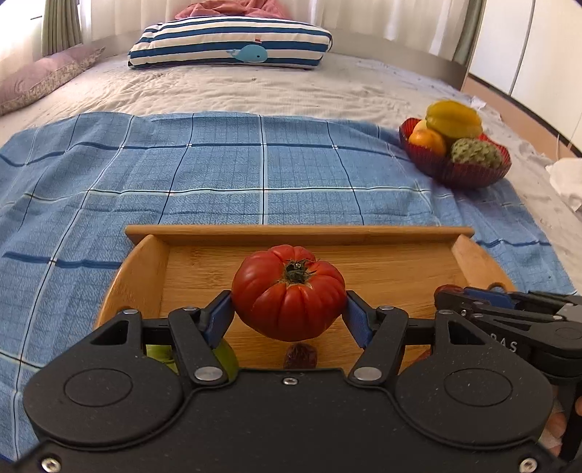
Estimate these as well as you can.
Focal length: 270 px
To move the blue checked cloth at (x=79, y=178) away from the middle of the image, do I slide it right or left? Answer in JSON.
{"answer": "left"}

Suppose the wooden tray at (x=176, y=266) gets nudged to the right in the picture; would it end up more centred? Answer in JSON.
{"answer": "yes"}

